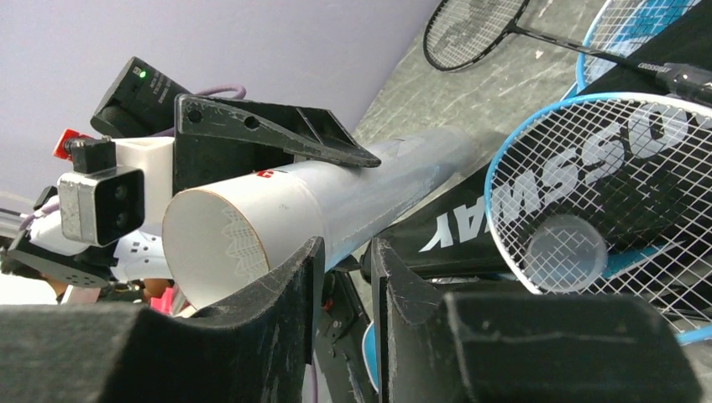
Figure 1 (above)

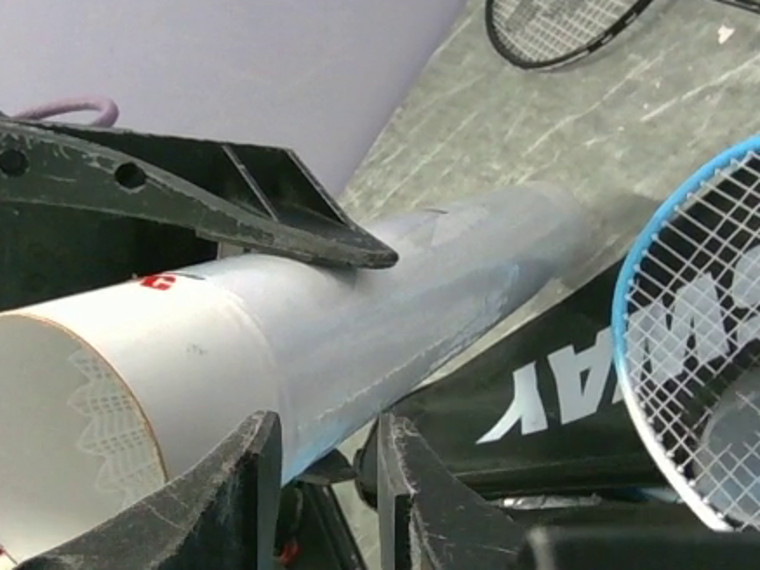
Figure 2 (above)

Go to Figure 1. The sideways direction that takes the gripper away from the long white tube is right.
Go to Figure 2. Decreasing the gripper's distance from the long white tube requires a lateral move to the left.
